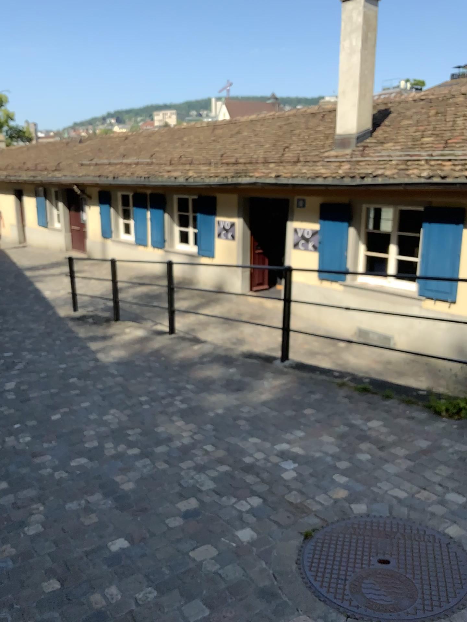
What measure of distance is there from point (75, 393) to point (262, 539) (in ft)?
9.18

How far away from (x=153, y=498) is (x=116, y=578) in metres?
0.66

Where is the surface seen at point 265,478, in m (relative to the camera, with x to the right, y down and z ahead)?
(0.18, 0.98, 3.04)

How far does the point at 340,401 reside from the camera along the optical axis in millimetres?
4230

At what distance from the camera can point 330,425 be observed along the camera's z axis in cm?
376

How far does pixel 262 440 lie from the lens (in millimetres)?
3588

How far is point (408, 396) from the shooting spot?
13.7 ft

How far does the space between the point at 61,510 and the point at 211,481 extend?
835 mm

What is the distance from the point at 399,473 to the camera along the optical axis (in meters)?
3.00

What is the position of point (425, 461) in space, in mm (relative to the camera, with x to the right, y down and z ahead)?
(1134, 905, 3119)

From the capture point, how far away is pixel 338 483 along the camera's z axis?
293cm

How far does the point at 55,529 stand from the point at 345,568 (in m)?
1.43

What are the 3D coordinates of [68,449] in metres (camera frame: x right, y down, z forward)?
(-1.13, 0.96, 3.58)

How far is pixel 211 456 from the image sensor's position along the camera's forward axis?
11.0 ft

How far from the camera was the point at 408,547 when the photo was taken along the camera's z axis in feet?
7.67

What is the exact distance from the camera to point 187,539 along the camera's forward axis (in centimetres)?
249
